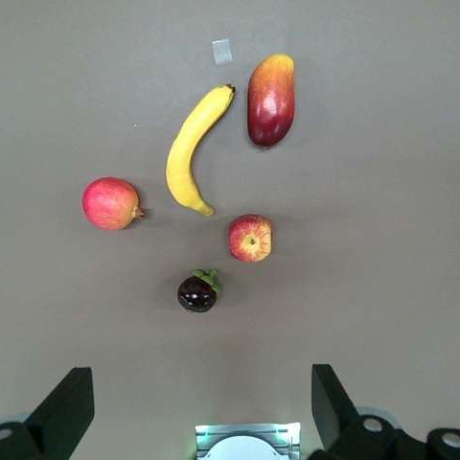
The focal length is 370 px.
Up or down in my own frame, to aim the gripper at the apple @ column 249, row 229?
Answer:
up
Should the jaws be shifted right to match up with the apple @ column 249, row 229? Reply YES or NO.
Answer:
YES
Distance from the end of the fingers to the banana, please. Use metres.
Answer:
0.417 metres
